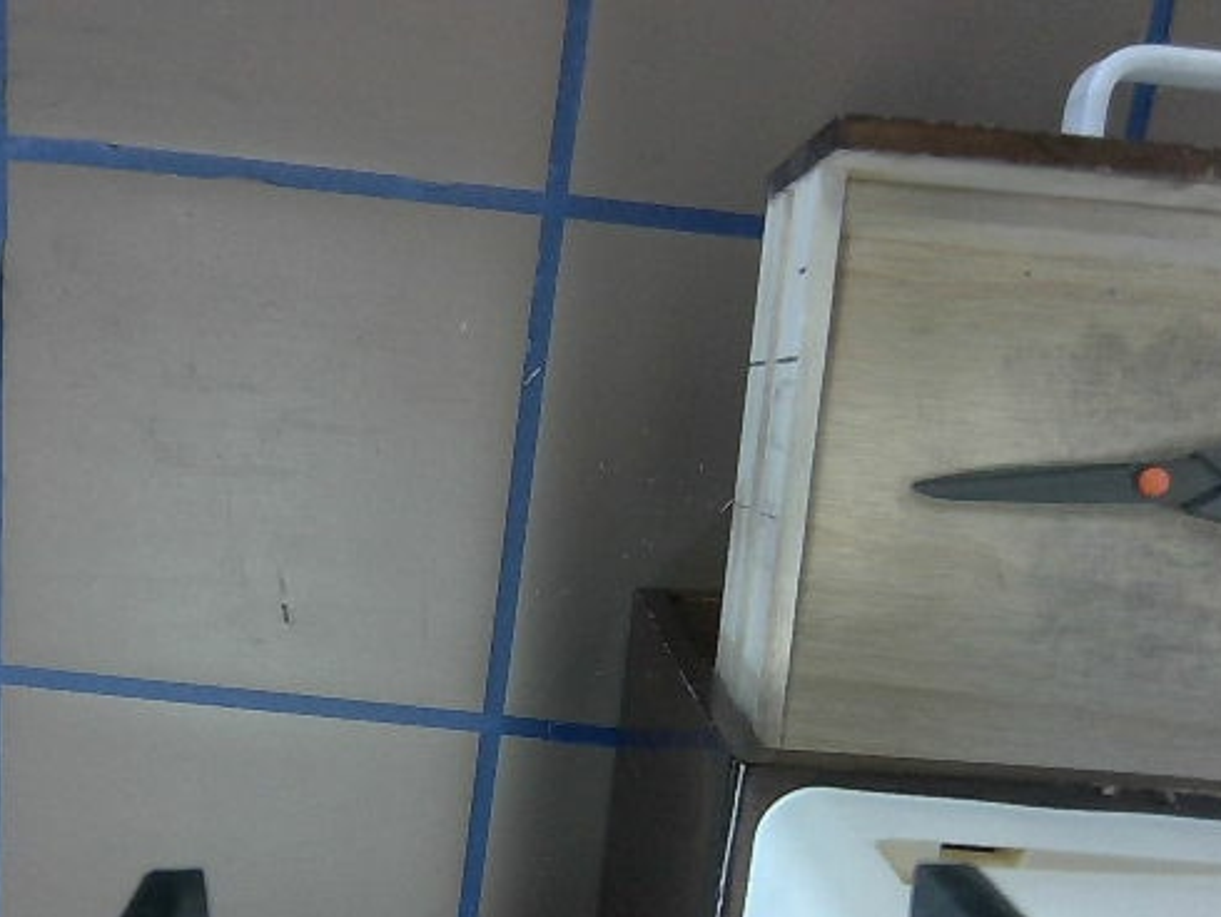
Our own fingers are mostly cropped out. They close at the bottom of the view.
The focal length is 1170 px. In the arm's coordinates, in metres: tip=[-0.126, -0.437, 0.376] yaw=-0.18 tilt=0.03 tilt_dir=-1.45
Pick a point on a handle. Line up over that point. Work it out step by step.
Handle: at (1194, 68)
Where the gripper would land: (511, 482)
Error right in the picture ≈ 0.205 m
Error up in the picture ≈ 0.143 m
Picture right, in the arm's axes = (cos(yaw), sin(yaw)) = (cos(-0.18), sin(-0.18)) = (0.984, -0.179)
Picture up, in the arm's axes = (-sin(yaw), cos(yaw)) = (0.179, 0.984)
Move = error right * picture right + error up * picture up = 0.205 * (0.984, -0.179) + 0.143 * (0.179, 0.984) = (0.227, 0.104) m
Target = tip + move = (-0.126, -0.437) + (0.227, 0.104) = (0.101, -0.333) m
Distance to move = sqrt(0.227^2 + 0.104^2) = 0.250 m
Lined up to begin with (within 0.02 m)? 0.250 >= 0.02, so no
